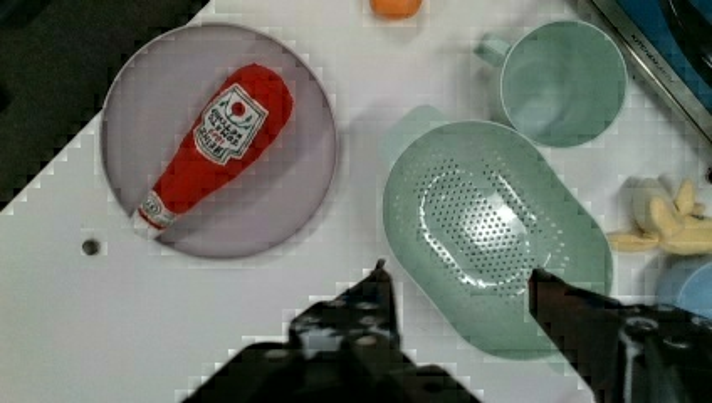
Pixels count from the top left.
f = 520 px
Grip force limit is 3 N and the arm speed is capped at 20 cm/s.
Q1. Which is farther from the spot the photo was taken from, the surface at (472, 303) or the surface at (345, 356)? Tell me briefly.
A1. Looks like the surface at (472, 303).

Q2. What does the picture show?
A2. A robot gripper is over a white table with a red ketchup bottle on a round plate, a green colander, a green cup and a yellow banana-like toy.

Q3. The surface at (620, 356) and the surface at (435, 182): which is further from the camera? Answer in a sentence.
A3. I'd go with the surface at (435, 182).

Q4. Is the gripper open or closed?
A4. It's open.

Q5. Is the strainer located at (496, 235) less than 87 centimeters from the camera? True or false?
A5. true

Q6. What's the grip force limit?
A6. The grip force limit is 3 N.

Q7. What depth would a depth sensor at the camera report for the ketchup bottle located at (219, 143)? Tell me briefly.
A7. Estimated at 51.1 centimeters.

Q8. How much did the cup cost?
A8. Can't tell from the photo.

